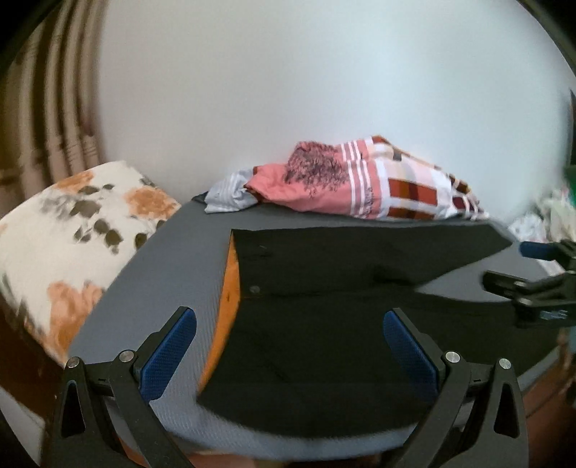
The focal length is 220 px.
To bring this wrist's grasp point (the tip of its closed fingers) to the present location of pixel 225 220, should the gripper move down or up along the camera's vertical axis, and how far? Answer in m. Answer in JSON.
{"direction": "up", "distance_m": 0.095}

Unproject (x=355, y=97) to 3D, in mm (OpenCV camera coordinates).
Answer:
(203, -448, 552)

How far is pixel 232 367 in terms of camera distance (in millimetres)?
243

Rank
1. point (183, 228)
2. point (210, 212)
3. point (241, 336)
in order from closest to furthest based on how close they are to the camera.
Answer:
point (241, 336) → point (183, 228) → point (210, 212)

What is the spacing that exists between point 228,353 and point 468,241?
0.65 meters

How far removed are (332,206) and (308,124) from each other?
28.3 cm

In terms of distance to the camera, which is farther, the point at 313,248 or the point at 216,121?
the point at 216,121

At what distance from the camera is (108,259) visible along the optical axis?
0.37 meters

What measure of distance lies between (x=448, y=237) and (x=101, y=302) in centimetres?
83.0

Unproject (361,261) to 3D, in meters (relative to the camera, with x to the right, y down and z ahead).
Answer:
(0.140, 0.034, 0.415)

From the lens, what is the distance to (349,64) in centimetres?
49.2

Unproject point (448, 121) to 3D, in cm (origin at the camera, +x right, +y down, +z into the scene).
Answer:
(56.4, -43.2, 54.6)

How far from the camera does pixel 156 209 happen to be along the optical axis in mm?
569

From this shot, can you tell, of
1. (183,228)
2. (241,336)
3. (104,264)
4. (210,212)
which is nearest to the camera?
(241,336)

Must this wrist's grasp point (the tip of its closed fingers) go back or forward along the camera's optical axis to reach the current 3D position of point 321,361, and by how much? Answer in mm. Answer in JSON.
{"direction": "forward", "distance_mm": 121}

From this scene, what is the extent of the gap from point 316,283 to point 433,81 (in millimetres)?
759

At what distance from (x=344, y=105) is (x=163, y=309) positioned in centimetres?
70.0

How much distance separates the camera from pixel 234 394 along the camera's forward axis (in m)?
0.21

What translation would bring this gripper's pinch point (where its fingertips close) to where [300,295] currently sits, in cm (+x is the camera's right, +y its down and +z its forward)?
(1.9, 4.8, 21.6)

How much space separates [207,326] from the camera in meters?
0.30

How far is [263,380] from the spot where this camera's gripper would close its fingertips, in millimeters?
168

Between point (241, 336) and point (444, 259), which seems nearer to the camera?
point (241, 336)

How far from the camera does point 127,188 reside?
53.0 cm

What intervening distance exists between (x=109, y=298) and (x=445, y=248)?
754mm

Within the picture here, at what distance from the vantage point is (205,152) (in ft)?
2.16

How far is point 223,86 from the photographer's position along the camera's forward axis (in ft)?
1.77
